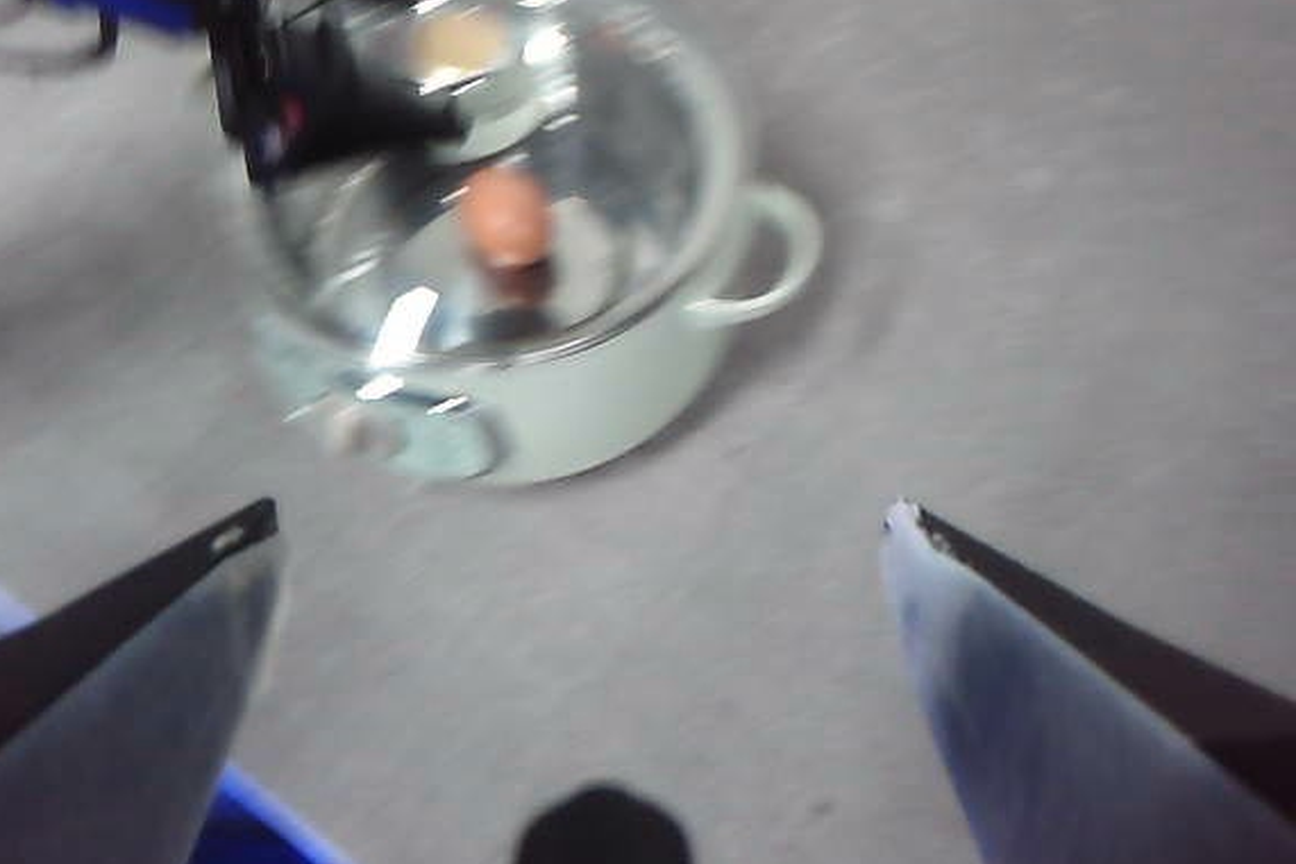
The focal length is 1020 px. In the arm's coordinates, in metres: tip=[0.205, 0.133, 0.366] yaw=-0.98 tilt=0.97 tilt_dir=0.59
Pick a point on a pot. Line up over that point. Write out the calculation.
Pot: at (430, 363)
Going straight down, the gripper lands at: (574, 855)
Offset right in the picture ≈ -0.060 m
Offset up in the picture ≈ 0.158 m
Picture right, in the arm's axes = (cos(yaw), sin(yaw)) = (cos(-0.98), sin(-0.98)) = (0.557, -0.830)
Picture up, in the arm's axes = (-sin(yaw), cos(yaw)) = (0.830, 0.557)
Move = offset right × picture right + offset up × picture up = -0.060 × (0.557, -0.830) + 0.158 × (0.830, 0.557) = (0.098, 0.138) m
Target = tip + move = (0.205, 0.133) + (0.098, 0.138) = (0.303, 0.271) m
Length of the move = √(0.098² + 0.138²) = 0.169 m
Already lined up (within 0.02 m)? 0.169 ≥ 0.02, so no
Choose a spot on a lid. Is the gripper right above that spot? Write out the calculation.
Lid: at (516, 239)
Going straight down, the gripper lands at: (574, 855)
Offset right in the picture ≈ -0.034 m
Offset up in the picture ≈ 0.264 m
Picture right, in the arm's axes = (cos(yaw), sin(yaw)) = (cos(-0.98), sin(-0.98)) = (0.557, -0.830)
Picture up, in the arm's axes = (-sin(yaw), cos(yaw)) = (0.830, 0.557)
Move = offset right × picture right + offset up × picture up = -0.034 × (0.557, -0.830) + 0.264 × (0.830, 0.557) = (0.200, 0.175) m
Target = tip + move = (0.205, 0.133) + (0.200, 0.175) = (0.405, 0.308) m
Length of the move = √(0.200² + 0.175²) = 0.266 m
Lined up (within 0.02 m)? 0.266 ≥ 0.02, so no
